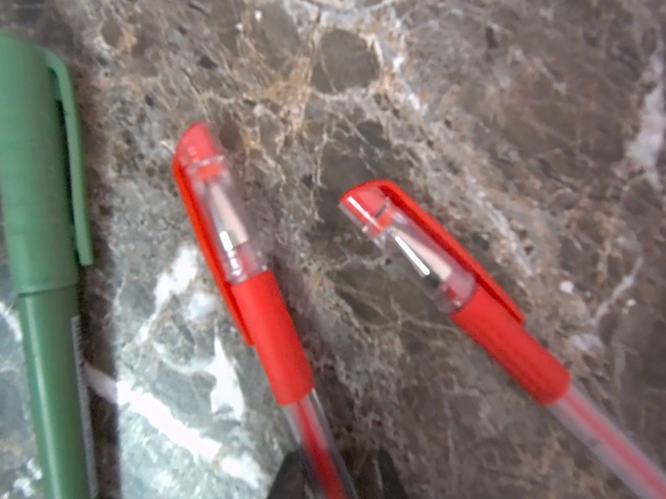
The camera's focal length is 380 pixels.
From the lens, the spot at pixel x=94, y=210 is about one hundred millimetres away.
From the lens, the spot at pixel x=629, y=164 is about ninety-five millimetres away.
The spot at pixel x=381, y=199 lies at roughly ninety millimetres from the camera.
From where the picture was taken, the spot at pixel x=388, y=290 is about one hundred millimetres away.
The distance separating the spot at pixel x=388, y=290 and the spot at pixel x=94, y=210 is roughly seventy-nine millimetres.
